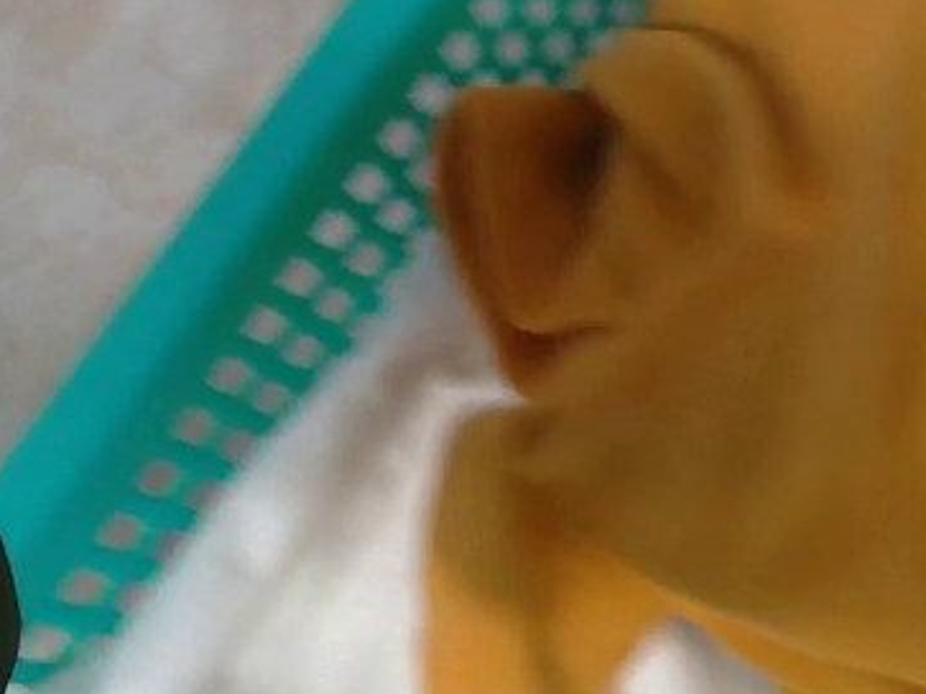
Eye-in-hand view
fingertips → the orange cloth at [712, 243]:
86 millimetres.
